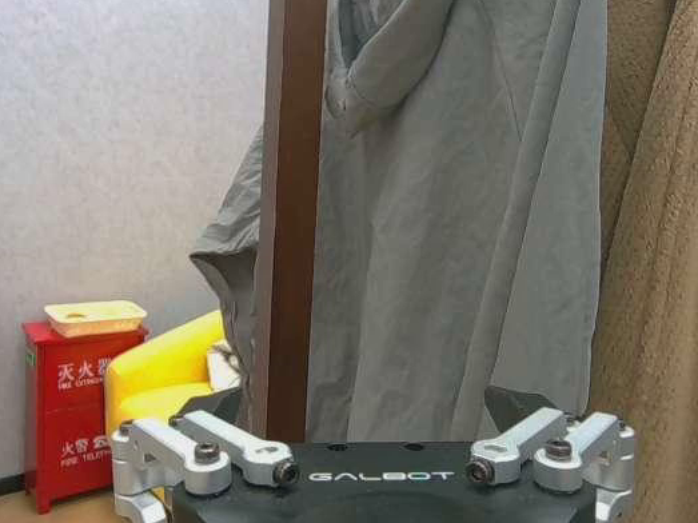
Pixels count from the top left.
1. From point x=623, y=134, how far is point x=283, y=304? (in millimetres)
252 millimetres.
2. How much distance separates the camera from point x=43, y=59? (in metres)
1.714 metres.
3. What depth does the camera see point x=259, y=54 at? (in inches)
84.4 inches.
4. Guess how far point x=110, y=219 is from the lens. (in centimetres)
190.1 centimetres.
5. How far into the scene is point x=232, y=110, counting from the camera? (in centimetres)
217.0 centimetres.
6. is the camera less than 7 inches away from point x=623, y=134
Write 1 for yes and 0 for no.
0
